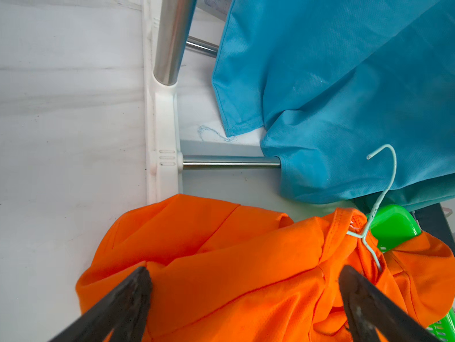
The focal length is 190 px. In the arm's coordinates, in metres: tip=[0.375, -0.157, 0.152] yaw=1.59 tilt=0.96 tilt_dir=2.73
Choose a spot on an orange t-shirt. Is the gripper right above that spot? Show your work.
Orange t-shirt: at (226, 239)
Going straight down, the gripper lands at: (227, 273)
Error right in the picture: about 0.008 m
Error up in the picture: about 0.019 m
Picture right, in the arm's axes = (cos(yaw), sin(yaw)) = (cos(1.59), sin(1.59)) = (-0.019, 1.000)
Picture up, in the arm's axes = (-sin(yaw), cos(yaw)) = (-1.000, -0.019)
Move = error right * picture right + error up * picture up = 0.008 * (-0.019, 1.000) + 0.019 * (-1.000, -0.019) = (-0.019, 0.008) m
New position = tip + move = (0.375, -0.157) + (-0.019, 0.008) = (0.356, -0.149) m
Distance to move = sqrt((-0.019)^2 + 0.008^2) = 0.021 m
Lined up (within 0.02 m)? 0.021 >= 0.02, so no
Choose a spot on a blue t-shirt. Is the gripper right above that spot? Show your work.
Blue t-shirt: at (360, 89)
Going straight down, the gripper lands at: (227, 273)
Error right in the picture: about 0.182 m
Error up in the picture: about 0.197 m
Picture right, in the arm's axes = (cos(yaw), sin(yaw)) = (cos(1.59), sin(1.59)) = (-0.019, 1.000)
Picture up, in the arm's axes = (-sin(yaw), cos(yaw)) = (-1.000, -0.019)
Move = error right * picture right + error up * picture up = 0.182 * (-0.019, 1.000) + 0.197 * (-1.000, -0.019) = (-0.200, 0.178) m
New position = tip + move = (0.375, -0.157) + (-0.200, 0.178) = (0.175, 0.021) m
Distance to move = sqrt((-0.200)^2 + 0.178^2) = 0.268 m
Lined up (within 0.02 m)? 0.268 >= 0.02, so no
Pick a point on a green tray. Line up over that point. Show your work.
Green tray: at (390, 226)
Going straight down, the gripper lands at: (227, 273)
Error right in the picture: about 0.305 m
Error up in the picture: about 0.042 m
Picture right, in the arm's axes = (cos(yaw), sin(yaw)) = (cos(1.59), sin(1.59)) = (-0.019, 1.000)
Picture up, in the arm's axes = (-sin(yaw), cos(yaw)) = (-1.000, -0.019)
Move = error right * picture right + error up * picture up = 0.305 * (-0.019, 1.000) + 0.042 * (-1.000, -0.019) = (-0.048, 0.304) m
New position = tip + move = (0.375, -0.157) + (-0.048, 0.304) = (0.327, 0.147) m
Distance to move = sqrt((-0.048)^2 + 0.304^2) = 0.308 m
Lined up already (within 0.02 m)? 0.308 >= 0.02, so no
